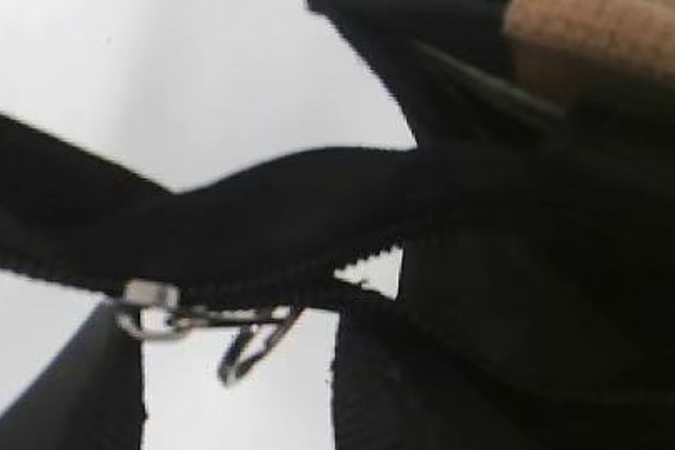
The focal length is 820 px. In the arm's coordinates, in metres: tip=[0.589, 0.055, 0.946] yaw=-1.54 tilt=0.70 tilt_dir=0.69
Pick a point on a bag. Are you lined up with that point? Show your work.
Bag: pixel (509, 445)
Going straight down, the gripper lands at: (461, 316)
Offset right in the image ≈ 0.042 m
Offset up in the image ≈ -0.004 m
Image right, in the arm's axes = (cos(yaw), sin(yaw)) = (cos(-1.54), sin(-1.54)) = (0.031, -1.000)
Image up, in the arm's axes = (-sin(yaw), cos(yaw)) = (1.000, 0.031)
Move = offset right × image right + offset up × image up = 0.042 × (0.031, -1.000) + (-0.004) × (1.000, 0.031) = (-0.003, -0.042) m
Target = tip + move = (0.589, 0.055) + (-0.003, -0.042) = (0.586, 0.013) m
Length of the move = √((-0.003)² + (-0.042)²) = 0.042 m
Lined up (within 0.02 m)? 0.042 ≥ 0.02, so no
